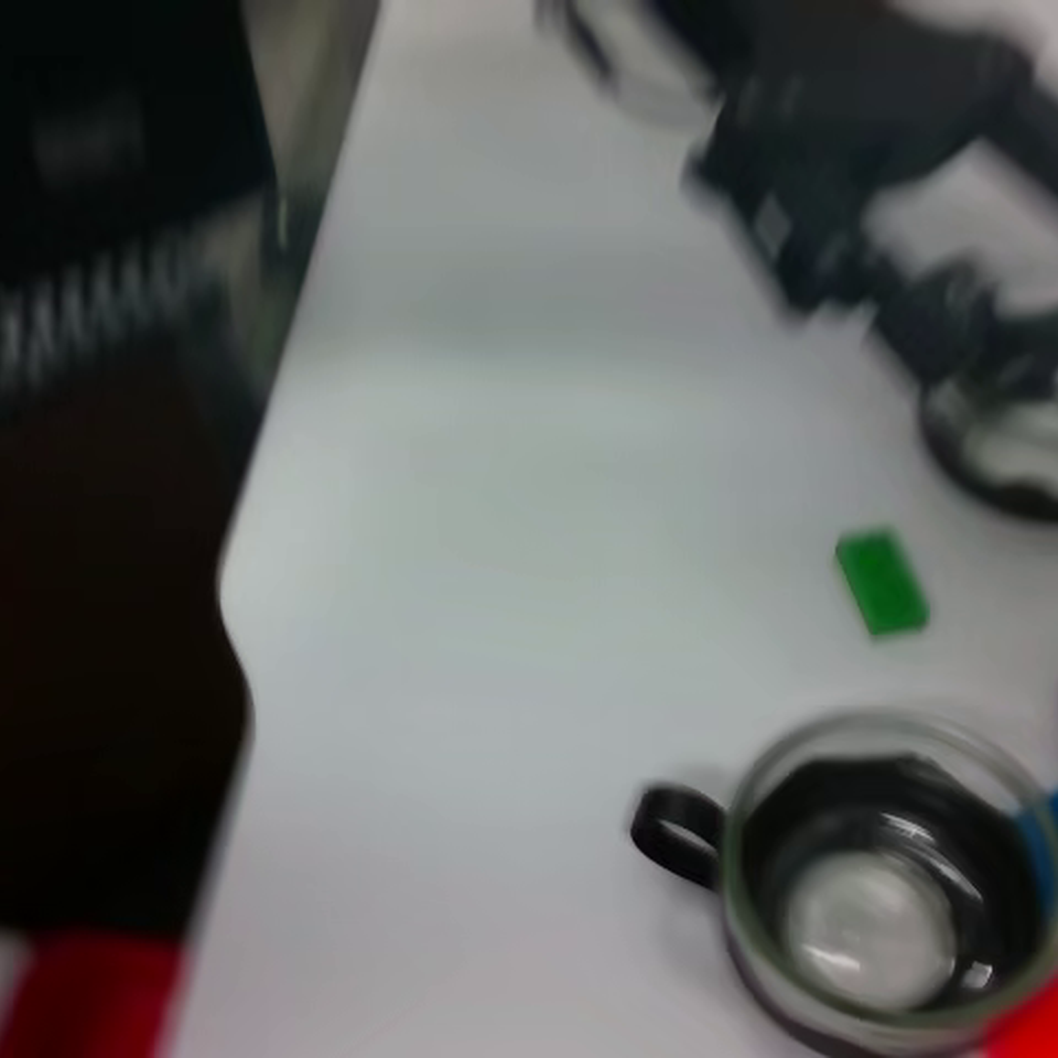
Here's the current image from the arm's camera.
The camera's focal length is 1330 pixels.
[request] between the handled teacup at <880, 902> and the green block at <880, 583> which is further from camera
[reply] green block
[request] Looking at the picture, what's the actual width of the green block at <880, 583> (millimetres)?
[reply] 20
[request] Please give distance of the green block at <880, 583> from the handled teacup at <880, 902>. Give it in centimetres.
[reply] 9.9
